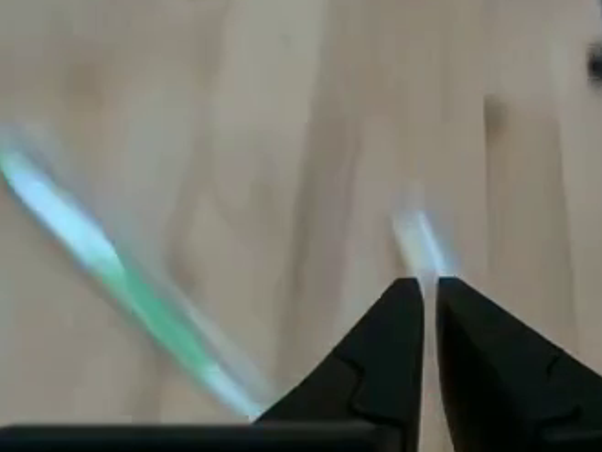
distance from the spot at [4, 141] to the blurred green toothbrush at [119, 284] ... 0.08 m
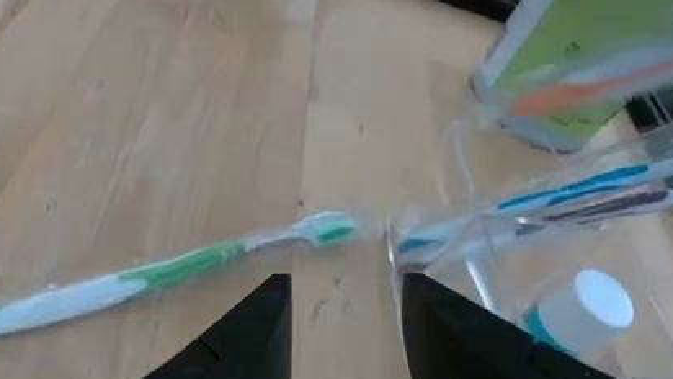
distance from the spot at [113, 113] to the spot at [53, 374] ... 0.15 m
